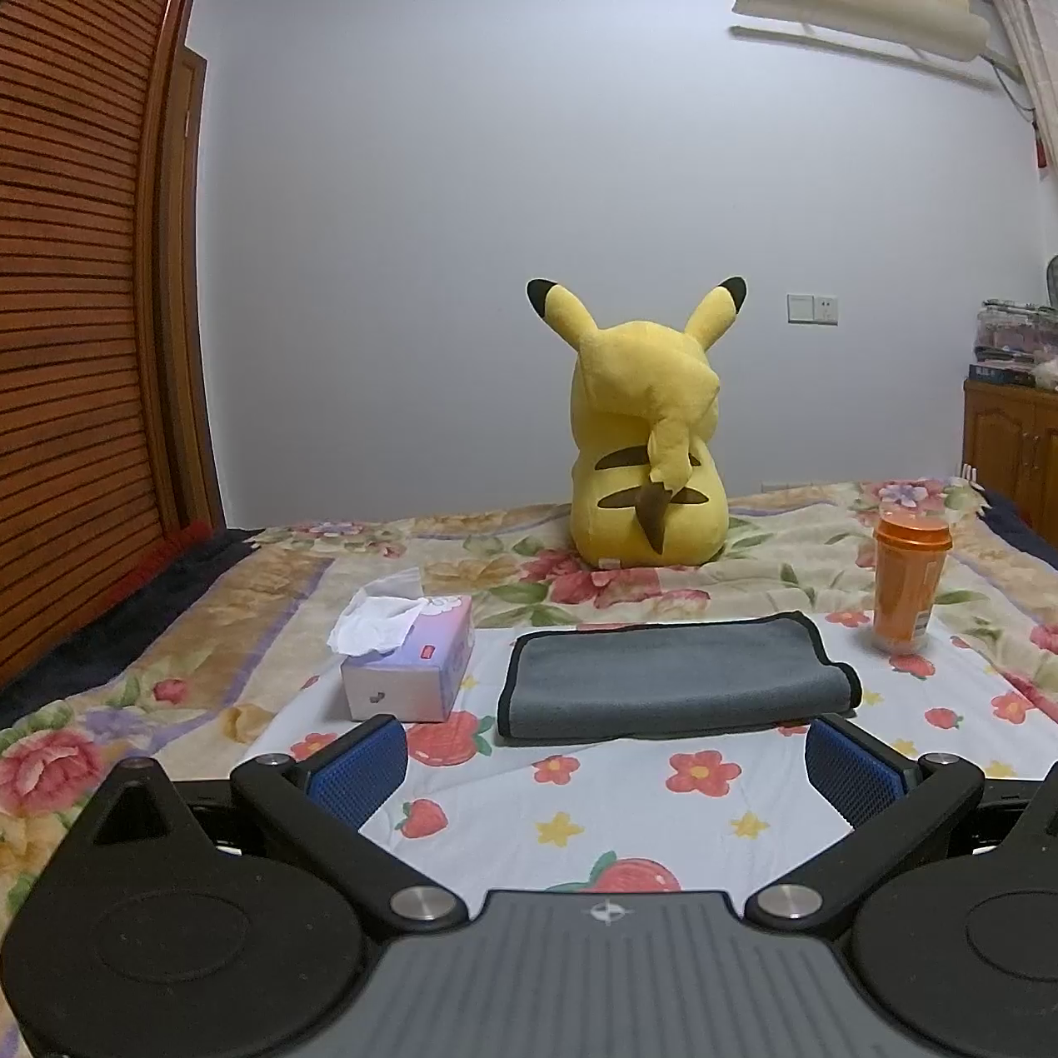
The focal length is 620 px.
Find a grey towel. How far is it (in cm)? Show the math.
Position in the image: (672, 680)
Endpoints: (501, 692), (852, 667)
Size in the image = sqrt((852 - 501)**2 + (692 - 667)**2) = 352 px
Physical size ~ 29.7 cm
Distance = focal length * physical size / size in the image = 620 * 29.7 / 352 = 52.3 cm
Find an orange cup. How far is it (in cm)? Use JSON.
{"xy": [910, 584], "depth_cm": 55.1}
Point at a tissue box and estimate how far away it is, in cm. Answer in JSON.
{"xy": [410, 659], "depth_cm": 48.8}
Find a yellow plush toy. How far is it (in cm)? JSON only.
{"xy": [647, 451], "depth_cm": 85.0}
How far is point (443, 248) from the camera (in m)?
1.595
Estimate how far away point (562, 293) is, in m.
0.927
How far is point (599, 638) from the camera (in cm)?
62.4
